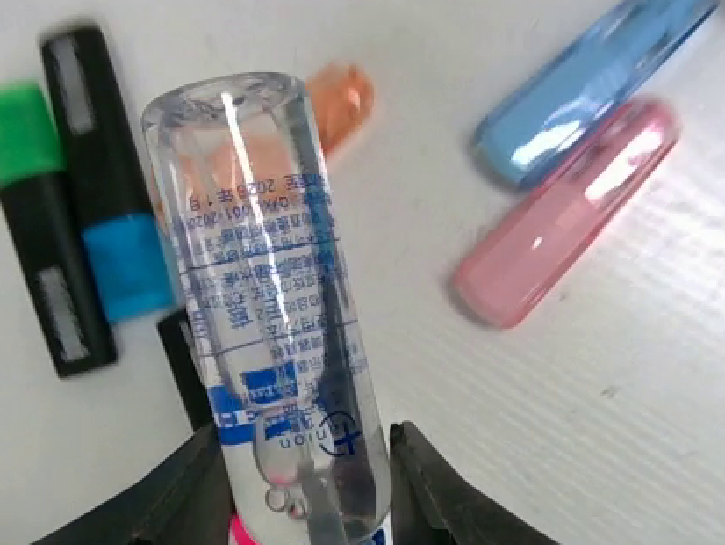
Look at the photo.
What would the pink case at (546, 232) measure tip to tip?
a) 8.6 centimeters
b) 5.8 centimeters
=> a
With the gripper opened to 1 centimeter, will the pink case at (546, 232) fit between the fingers?
a) Yes
b) No
=> b
What's the span of the black marker at (20, 136) along its longest direction?
a) 30.6 centimeters
b) 17.9 centimeters
c) 10.5 centimeters
d) 6.2 centimeters
=> c
I need the width of the black marker at (20, 136).
=> 2.3 centimeters
